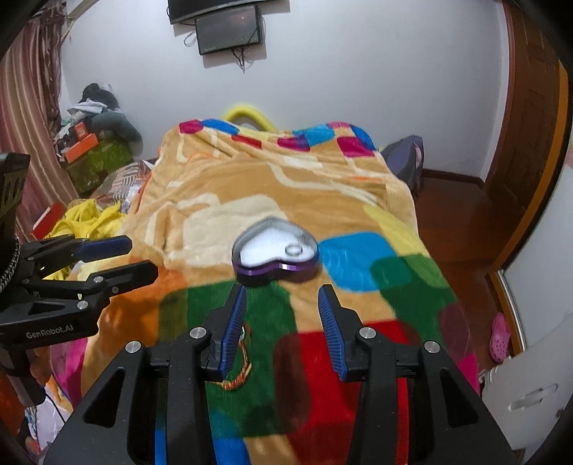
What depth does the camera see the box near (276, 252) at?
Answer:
26.1 centimetres
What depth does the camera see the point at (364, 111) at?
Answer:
120.6 centimetres
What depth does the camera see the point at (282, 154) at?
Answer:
68.0 centimetres
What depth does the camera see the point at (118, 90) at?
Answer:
110.6 centimetres
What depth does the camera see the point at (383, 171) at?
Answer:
57.7 centimetres
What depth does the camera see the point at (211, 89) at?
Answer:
118.6 centimetres
